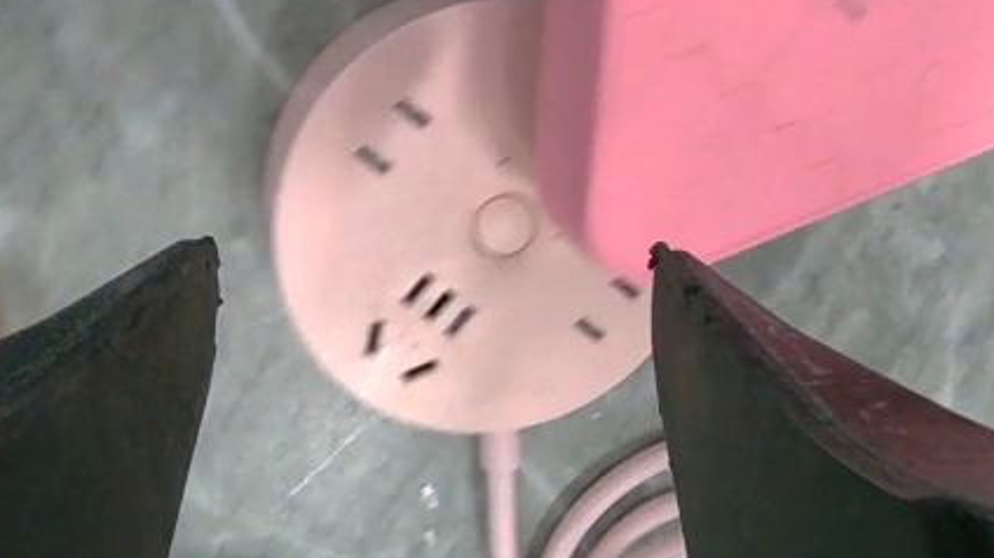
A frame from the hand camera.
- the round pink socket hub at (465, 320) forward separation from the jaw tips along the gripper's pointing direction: 1.2 in
